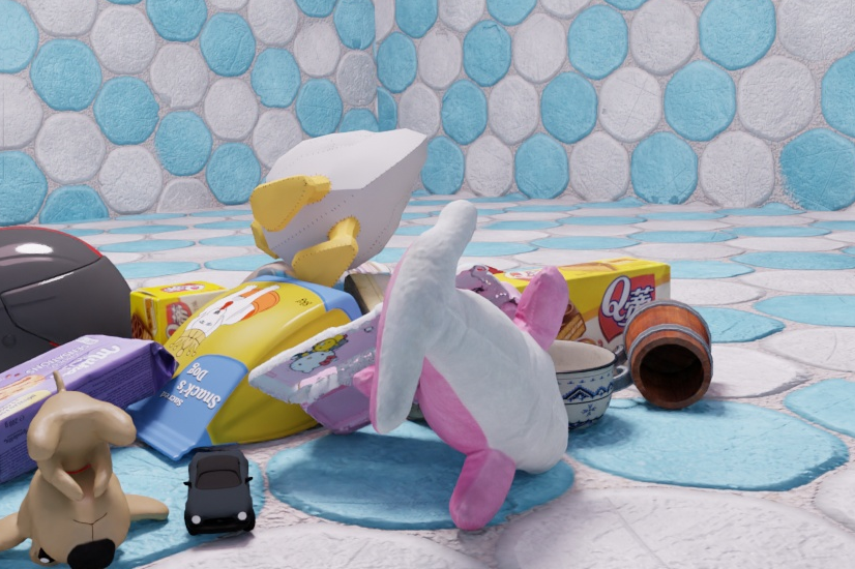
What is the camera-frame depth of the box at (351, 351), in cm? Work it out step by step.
Edges: (285, 402), (509, 284)
Actual size parallel to the image plane ≈ 19.4 cm
Size in the image = √((509 - 285)² + (402 - 284)²) = 253 px
Focal length ≈ 950 px
Depth = focal length · actual size / size in the image = 950 · 19.4 / 253 = 72.8 cm
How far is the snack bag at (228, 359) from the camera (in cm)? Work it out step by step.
Edges: (140, 439), (355, 301)
Actual size parallel to the image plane ≈ 22.8 cm
Size in the image = √((355 - 140)² + (439 - 301)²) = 255 px
Depth = focal length · actual size / size in the image = 950 · 22.8 / 255 = 84.9 cm
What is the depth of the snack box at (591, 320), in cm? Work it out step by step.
Edges: (490, 270), (670, 270)
Actual size parallel to the image plane ≈ 18.2 cm
Size in the image = 670 - 490 = 180 px
Depth = focal length · actual size / size in the image = 950 · 18.2 / 180 = 96.1 cm
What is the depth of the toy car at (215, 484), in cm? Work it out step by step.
Edges: (219, 446), (219, 533)
Actual size parallel to the image plane ≈ 6.0 cm
Size in the image = 533 - 446 = 87 px
Depth = focal length · actual size / size in the image = 950 · 6.0 / 87 = 65.5 cm
